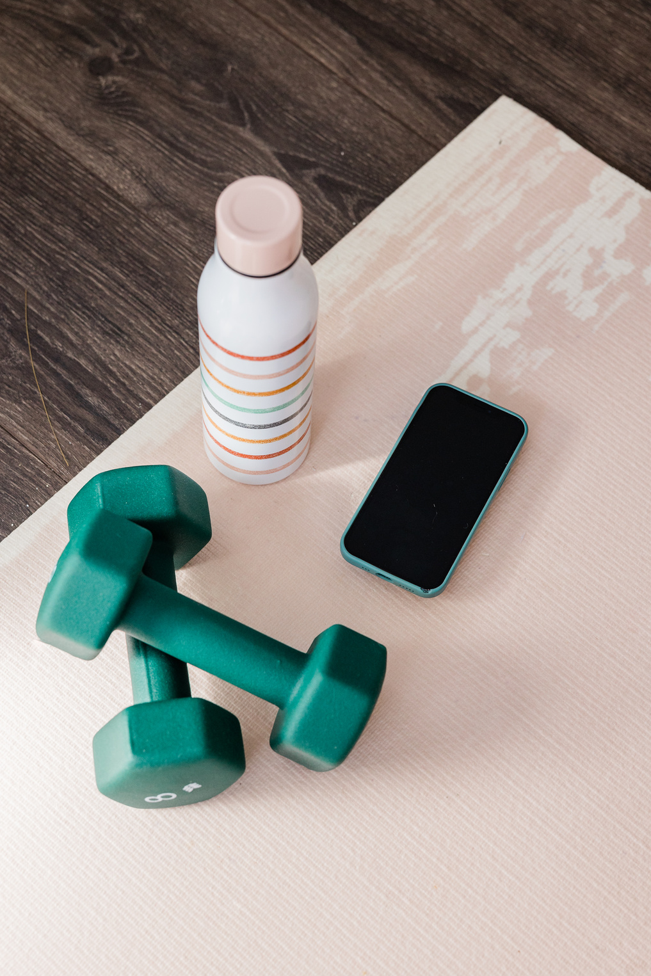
Prompt: From this photo, how wide is the pink bottle cap seen at (x=258, y=226), in mm? Just the number.
Response: 56

Prompt: From this photo, how wide is the white water bottle seen at (x=256, y=335), in mm? Just the number.
Response: 68

Prompt: From this photo, how wide is the smartphone seen at (x=434, y=490), in mm? Just the number.
Response: 78

Prompt: From this photo, how wide is the dumbbell handle seen at (x=213, y=642), in mm? Just the number.
Response: 34

Prompt: From this photo, how wide is the teal phone case seen at (x=474, y=527), in mm? Just the number.
Response: 77

Prompt: how long is the thing, the green dumbbell seen at (x=209, y=637)
Give it in mm. Just the number.
Response: 210

Prompt: How long is the teal phone case seen at (x=474, y=527), measured along its longest visible side, in mm? Just the number.
Response: 142

